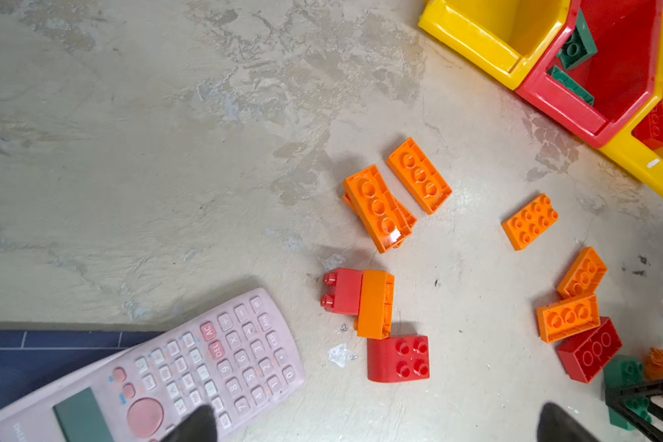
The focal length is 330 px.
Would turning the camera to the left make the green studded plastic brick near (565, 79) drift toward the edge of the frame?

yes

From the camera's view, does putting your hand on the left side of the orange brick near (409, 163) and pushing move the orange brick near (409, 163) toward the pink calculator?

no

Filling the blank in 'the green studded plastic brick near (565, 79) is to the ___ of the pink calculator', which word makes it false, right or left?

left

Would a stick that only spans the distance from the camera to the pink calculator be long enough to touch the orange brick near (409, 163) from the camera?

no

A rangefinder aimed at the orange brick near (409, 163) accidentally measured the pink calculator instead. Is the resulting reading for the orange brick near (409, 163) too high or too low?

too low

